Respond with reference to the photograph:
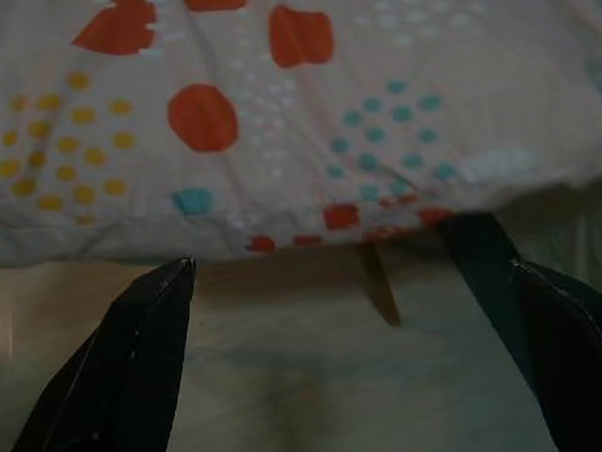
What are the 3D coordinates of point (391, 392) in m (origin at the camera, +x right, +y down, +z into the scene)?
(0.138, 0.253, 0.813)

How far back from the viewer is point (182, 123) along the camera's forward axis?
0.404 m

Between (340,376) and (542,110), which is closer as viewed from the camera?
(542,110)

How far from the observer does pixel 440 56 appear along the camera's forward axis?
0.405m

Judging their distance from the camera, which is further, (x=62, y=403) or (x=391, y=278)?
(x=391, y=278)

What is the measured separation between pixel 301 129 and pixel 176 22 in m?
0.141

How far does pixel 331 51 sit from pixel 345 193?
12.0 cm

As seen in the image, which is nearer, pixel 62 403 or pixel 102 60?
pixel 62 403

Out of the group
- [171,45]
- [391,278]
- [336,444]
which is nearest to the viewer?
[171,45]

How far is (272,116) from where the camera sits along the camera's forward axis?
1.353 ft

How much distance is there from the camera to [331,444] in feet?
2.601

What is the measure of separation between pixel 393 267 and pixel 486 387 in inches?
9.27

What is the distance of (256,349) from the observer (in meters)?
0.855

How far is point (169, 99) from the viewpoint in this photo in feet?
1.335

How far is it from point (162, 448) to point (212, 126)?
0.341 meters

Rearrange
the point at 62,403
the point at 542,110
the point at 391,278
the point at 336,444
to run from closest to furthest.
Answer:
1. the point at 62,403
2. the point at 542,110
3. the point at 336,444
4. the point at 391,278

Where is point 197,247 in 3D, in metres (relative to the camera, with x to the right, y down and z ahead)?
(-0.082, 0.017, 0.426)

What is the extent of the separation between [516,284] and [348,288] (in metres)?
0.786

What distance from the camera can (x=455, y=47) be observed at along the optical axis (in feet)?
1.329

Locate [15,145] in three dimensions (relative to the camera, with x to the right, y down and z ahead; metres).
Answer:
(-0.206, -0.058, 0.381)

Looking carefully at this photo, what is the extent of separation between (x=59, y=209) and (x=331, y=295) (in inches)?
21.94

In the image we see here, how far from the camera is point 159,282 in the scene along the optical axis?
0.311 feet

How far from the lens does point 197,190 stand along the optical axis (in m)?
0.401
